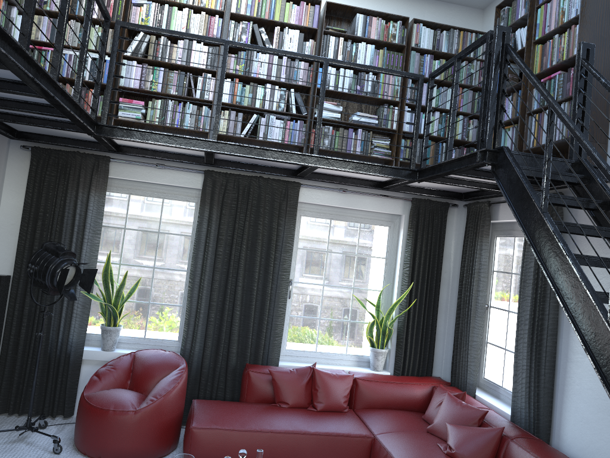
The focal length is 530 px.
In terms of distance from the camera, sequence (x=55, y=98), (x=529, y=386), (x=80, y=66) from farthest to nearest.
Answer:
1. (x=529, y=386)
2. (x=80, y=66)
3. (x=55, y=98)

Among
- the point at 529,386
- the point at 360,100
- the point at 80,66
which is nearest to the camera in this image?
the point at 80,66

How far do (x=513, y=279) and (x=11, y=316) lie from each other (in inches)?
177

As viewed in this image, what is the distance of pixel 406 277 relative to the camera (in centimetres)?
533

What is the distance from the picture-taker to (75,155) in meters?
4.81

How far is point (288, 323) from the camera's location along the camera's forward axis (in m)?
5.31

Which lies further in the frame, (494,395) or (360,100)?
(360,100)

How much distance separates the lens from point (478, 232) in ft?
16.4

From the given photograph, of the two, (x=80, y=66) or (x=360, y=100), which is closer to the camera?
(x=80, y=66)

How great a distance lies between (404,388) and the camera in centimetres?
494

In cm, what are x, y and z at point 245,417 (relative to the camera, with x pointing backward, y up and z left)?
(-420, -166, 48)

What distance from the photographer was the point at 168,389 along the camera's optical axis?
418 centimetres

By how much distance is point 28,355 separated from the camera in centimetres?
464

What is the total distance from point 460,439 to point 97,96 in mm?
3695

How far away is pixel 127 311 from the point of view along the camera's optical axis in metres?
5.06

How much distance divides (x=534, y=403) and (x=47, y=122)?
166 inches

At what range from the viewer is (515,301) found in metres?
4.72

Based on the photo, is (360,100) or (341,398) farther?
(360,100)

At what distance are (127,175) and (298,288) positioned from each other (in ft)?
6.58

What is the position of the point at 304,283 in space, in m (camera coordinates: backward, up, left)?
(-5.36, -0.77, 0.00)

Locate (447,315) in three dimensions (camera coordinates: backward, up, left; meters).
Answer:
(-5.48, -1.12, -1.48)

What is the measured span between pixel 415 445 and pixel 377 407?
942mm

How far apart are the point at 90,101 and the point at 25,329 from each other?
82.6 inches
